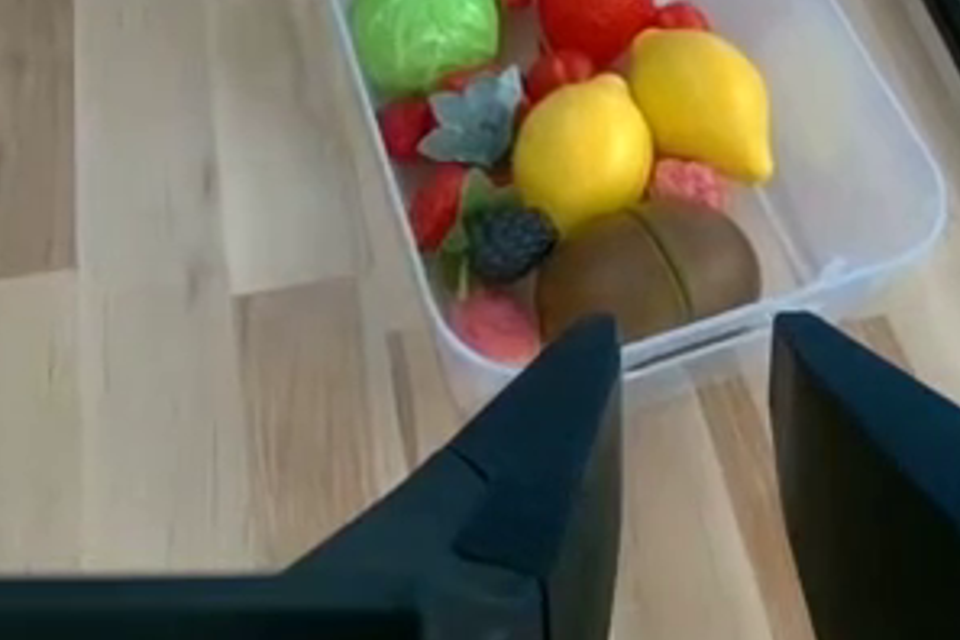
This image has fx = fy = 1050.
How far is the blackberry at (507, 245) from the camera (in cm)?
31.1
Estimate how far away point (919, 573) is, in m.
0.068
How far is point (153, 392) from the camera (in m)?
0.303
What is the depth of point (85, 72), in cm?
35.5
